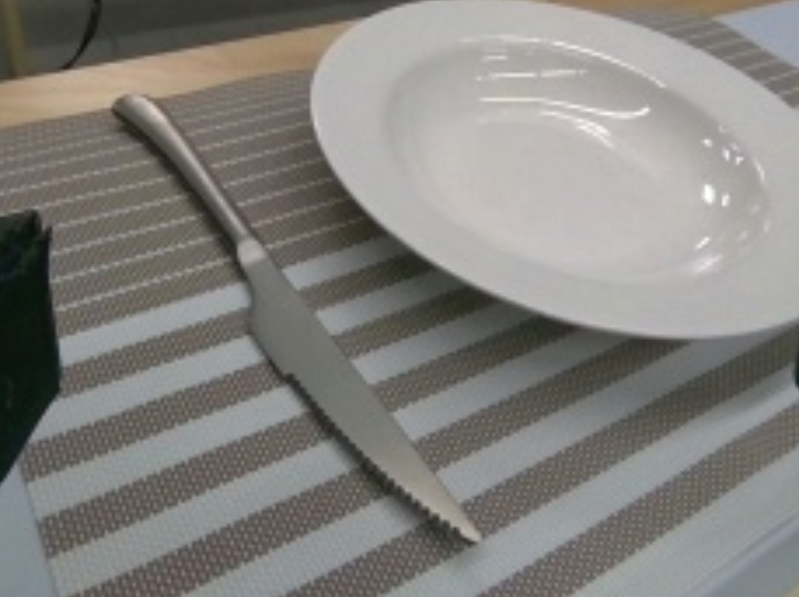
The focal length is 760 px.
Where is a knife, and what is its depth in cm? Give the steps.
Position in the image: (291, 336)
Edges: (264, 346), (309, 312)
Size in the image = sqrt((309 - 264)^2 + (346 - 312)^2) = 56 px
Real size ≈ 1.9 cm
Depth = focal length * real size / size in the image = 760 * 1.9 / 56 = 25.8 cm
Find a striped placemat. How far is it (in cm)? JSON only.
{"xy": [629, 452], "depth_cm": 23.2}
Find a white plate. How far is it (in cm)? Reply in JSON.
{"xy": [594, 172], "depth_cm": 32.8}
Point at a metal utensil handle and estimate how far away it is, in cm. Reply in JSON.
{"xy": [137, 109], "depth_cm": 32.4}
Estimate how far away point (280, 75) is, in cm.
40.1
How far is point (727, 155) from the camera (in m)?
0.320
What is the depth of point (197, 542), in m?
0.196
